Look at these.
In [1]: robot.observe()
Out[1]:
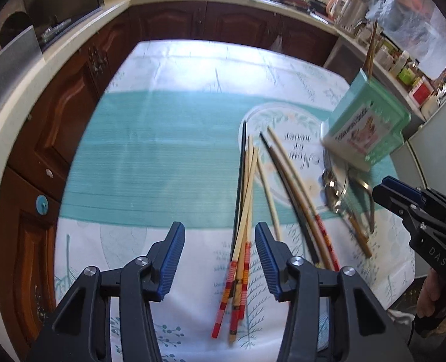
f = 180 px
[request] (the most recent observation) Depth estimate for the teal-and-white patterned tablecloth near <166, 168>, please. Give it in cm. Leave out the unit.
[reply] 21.6
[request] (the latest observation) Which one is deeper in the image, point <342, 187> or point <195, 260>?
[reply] point <342, 187>
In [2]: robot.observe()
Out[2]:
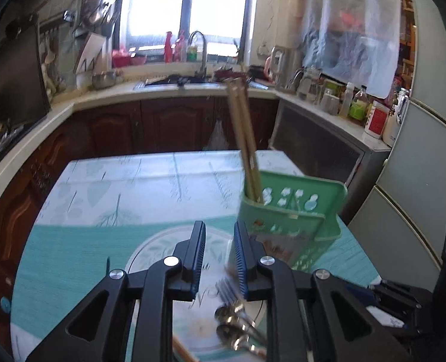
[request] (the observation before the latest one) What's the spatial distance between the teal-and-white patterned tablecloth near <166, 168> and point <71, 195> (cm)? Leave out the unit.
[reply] 13.8
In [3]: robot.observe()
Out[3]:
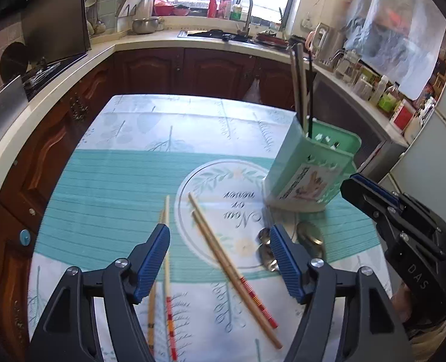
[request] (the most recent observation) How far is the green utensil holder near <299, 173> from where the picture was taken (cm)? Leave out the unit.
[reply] 22.6
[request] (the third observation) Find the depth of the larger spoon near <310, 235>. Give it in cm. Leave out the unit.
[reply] 25.0
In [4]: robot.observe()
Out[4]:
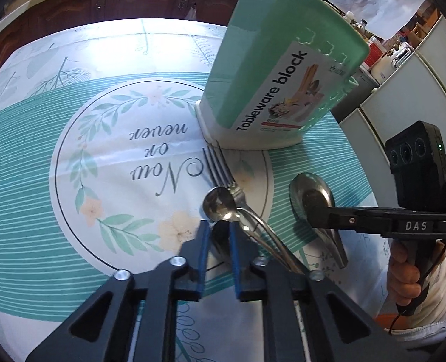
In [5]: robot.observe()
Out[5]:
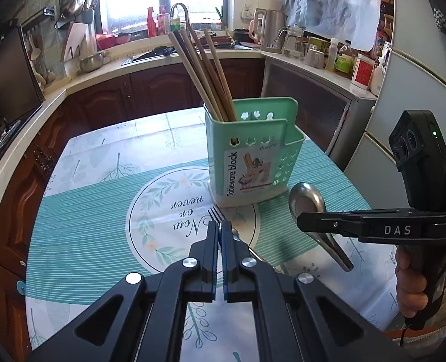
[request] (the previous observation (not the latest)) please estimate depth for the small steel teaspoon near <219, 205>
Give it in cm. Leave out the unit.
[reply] 12.4
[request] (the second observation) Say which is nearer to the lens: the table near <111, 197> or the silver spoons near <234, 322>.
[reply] silver spoons
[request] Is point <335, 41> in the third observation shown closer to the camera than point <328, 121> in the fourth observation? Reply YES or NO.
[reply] NO
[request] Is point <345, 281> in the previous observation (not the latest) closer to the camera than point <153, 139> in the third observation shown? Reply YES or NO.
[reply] YES
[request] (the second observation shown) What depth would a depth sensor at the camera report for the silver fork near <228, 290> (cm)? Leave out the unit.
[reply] 20.9
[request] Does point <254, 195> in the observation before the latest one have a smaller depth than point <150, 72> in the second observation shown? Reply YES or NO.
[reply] YES
